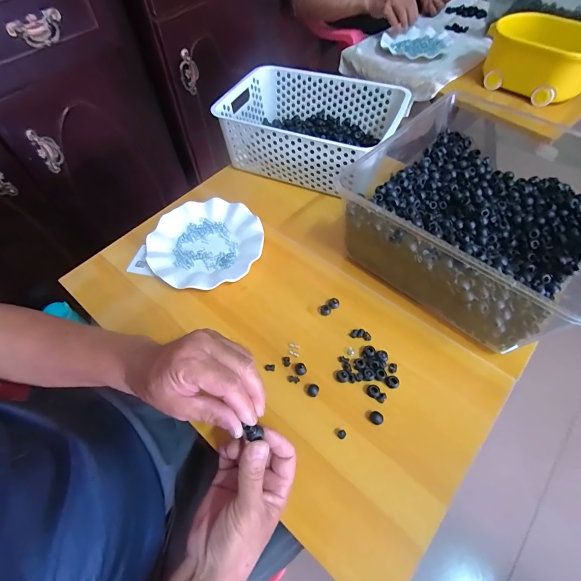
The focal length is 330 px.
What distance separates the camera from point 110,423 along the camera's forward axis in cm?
41.2

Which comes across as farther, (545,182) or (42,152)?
(42,152)

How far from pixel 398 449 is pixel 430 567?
0.58 m

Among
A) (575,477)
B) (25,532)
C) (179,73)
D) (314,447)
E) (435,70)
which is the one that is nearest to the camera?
(25,532)

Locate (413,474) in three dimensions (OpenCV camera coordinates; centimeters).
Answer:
(13.0, 19.5, 34.8)

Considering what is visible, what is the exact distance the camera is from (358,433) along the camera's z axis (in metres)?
0.38

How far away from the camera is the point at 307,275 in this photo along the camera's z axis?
50.1 centimetres

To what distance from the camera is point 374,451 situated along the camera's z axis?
0.37 m

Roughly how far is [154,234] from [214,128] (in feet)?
1.80

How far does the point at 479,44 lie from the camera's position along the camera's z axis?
0.94 metres

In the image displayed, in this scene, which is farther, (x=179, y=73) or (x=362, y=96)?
(x=179, y=73)

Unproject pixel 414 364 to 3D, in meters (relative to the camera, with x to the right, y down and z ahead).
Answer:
(0.156, 0.093, 0.416)

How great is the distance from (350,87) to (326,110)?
0.06m

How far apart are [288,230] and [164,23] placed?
518mm

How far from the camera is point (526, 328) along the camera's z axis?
1.266ft

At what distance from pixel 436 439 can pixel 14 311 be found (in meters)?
0.48

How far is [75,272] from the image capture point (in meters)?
0.51

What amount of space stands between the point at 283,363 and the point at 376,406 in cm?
12.4

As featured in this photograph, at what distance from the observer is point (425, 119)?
0.83 meters

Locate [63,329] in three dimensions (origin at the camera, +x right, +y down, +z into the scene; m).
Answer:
(-0.239, 0.041, 0.336)

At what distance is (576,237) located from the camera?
0.45 m

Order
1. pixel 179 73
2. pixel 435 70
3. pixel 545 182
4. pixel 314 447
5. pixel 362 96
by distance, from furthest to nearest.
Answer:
pixel 435 70 > pixel 179 73 > pixel 362 96 > pixel 545 182 > pixel 314 447

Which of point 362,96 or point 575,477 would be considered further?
point 575,477
